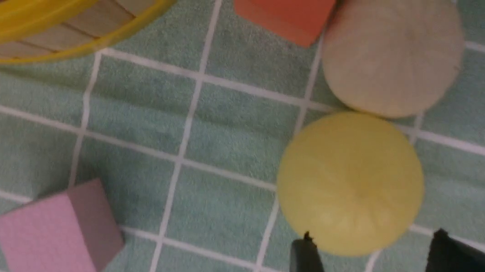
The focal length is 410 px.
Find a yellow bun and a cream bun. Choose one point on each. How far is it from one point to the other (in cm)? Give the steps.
Yellow bun: pixel (350, 181), depth ≈ 14.9 cm
Cream bun: pixel (392, 55), depth ≈ 14.5 cm
Difference across the image ≈ 4.6 cm
Depth difference = 14.9 - 14.5 = 0.4 cm
Distance = √(difference across the image² + depth difference²) = √(4.6² + 0.4²) = 4.6 cm
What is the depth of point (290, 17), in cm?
15.1
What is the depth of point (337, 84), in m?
0.154
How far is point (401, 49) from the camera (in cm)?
14.5
